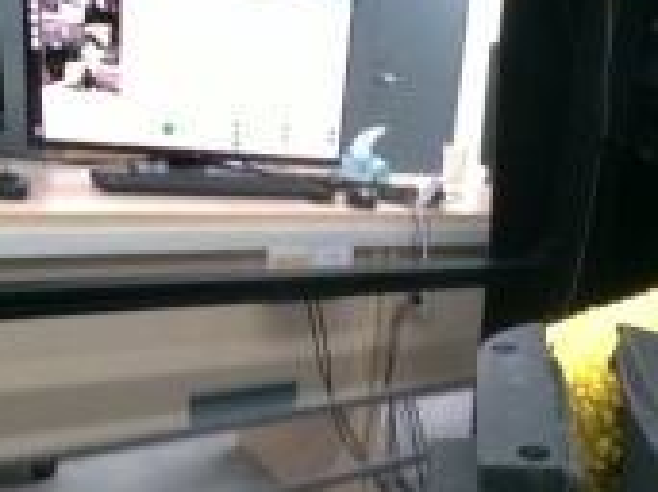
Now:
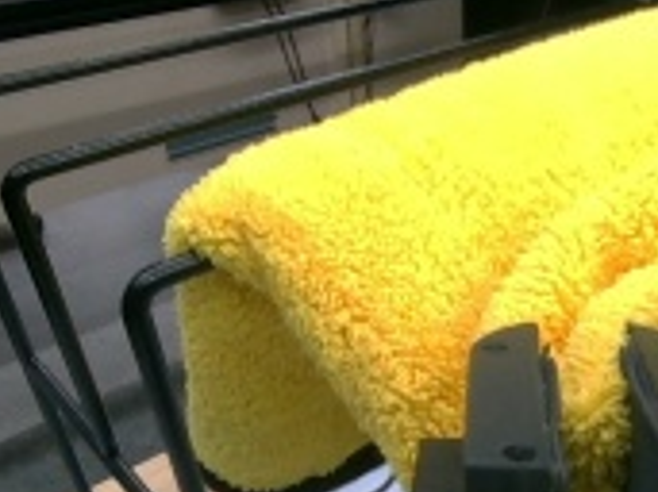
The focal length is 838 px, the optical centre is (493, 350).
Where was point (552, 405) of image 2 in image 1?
on the gripper
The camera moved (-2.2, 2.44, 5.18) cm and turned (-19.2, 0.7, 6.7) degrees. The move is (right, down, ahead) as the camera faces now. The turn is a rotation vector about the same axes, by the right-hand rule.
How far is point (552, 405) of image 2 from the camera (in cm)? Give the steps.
Match in image 1: it moves with the camera, so can't triangulate
Depth ≈ 8.9 cm
